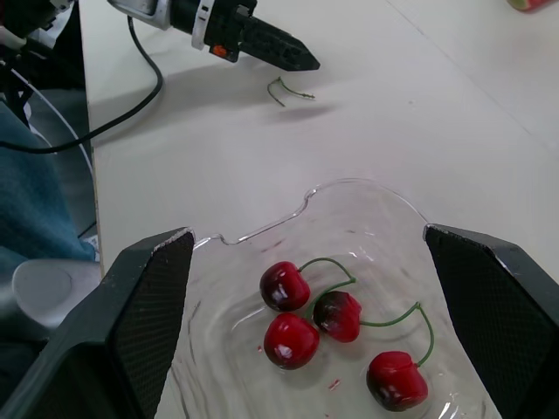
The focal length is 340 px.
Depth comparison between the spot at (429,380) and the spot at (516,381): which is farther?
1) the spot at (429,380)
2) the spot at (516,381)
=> 1
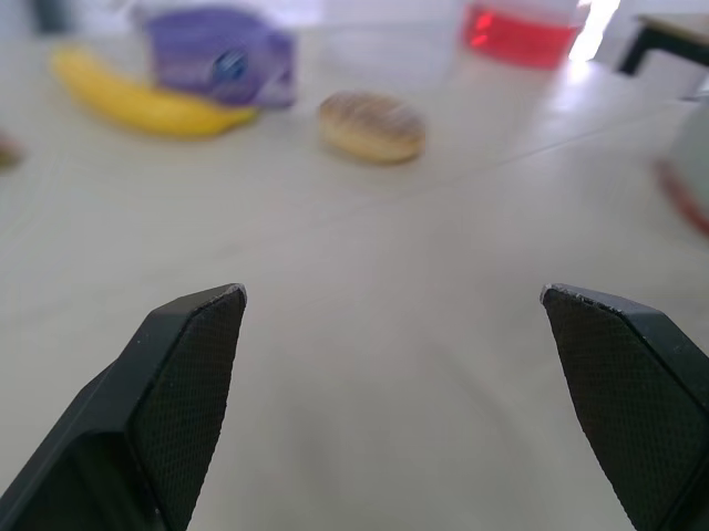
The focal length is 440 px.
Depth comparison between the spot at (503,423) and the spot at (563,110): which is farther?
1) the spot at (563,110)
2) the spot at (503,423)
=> 1
